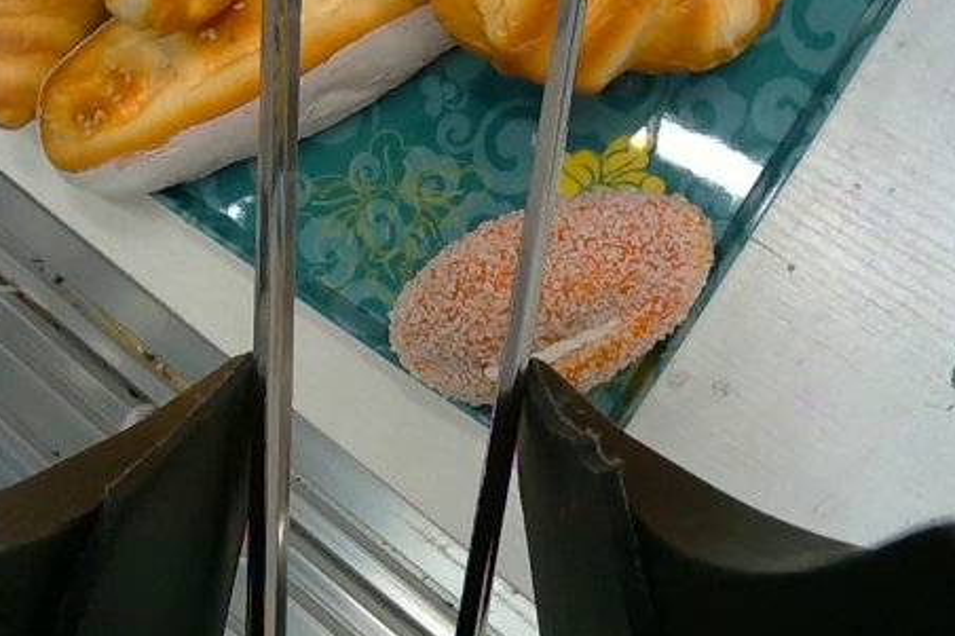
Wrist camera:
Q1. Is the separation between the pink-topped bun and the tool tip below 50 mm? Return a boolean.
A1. False

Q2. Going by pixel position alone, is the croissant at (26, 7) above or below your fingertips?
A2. Above.

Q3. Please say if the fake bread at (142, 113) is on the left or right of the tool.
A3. Left.

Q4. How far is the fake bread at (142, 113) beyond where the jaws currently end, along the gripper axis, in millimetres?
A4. 164 mm.

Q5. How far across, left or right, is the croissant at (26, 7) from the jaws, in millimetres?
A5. Left by 159 mm.

